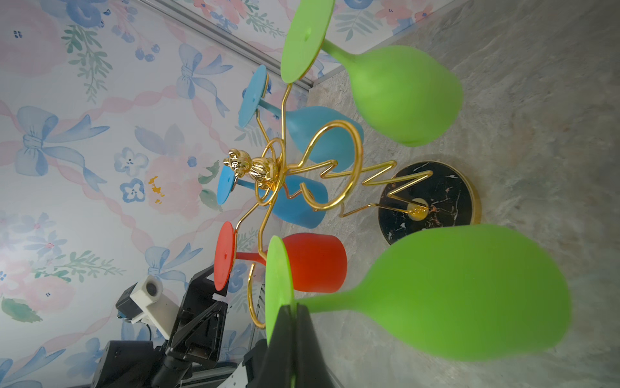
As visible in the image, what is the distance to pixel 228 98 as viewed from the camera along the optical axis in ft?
2.306

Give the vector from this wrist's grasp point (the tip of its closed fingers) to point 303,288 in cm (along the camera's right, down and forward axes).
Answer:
(1.4, 6.9, 19.8)

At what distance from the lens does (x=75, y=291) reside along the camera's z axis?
1.807 feet

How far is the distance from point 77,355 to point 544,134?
104.9 cm

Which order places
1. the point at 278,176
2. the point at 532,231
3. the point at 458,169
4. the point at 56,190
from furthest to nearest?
the point at 56,190 → the point at 458,169 → the point at 532,231 → the point at 278,176

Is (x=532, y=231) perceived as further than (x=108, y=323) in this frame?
No

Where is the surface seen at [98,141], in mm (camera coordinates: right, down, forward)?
(-486, -123, 543)

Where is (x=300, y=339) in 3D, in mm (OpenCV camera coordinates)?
(2, 45, 72)

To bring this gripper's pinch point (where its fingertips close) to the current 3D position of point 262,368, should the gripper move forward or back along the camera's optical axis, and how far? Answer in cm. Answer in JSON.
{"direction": "back", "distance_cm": 3.2}

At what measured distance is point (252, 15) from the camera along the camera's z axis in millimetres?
572

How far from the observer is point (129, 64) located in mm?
567

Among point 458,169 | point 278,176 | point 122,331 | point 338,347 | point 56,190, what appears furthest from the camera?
point 122,331

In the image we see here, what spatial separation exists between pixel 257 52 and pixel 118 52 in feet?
1.224

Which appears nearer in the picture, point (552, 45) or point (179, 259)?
point (552, 45)

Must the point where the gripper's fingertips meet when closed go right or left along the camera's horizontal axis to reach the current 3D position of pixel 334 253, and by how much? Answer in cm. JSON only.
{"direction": "right", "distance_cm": 5.8}

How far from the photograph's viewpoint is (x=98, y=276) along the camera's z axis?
22.42 inches

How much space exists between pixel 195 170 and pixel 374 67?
60.2cm

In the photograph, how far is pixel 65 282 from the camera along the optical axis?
0.538 meters

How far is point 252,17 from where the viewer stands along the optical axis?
22.80 inches

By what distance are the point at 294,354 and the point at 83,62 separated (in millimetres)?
760

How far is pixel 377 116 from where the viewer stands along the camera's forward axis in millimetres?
216

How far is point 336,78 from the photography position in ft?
2.157

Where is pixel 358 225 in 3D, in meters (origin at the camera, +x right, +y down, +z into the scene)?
(0.145, 0.066, 0.485)

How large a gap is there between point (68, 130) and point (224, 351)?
2.569 ft

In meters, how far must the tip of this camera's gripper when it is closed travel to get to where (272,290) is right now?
0.033

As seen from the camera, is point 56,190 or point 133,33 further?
point 133,33

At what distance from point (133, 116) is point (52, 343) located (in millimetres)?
579
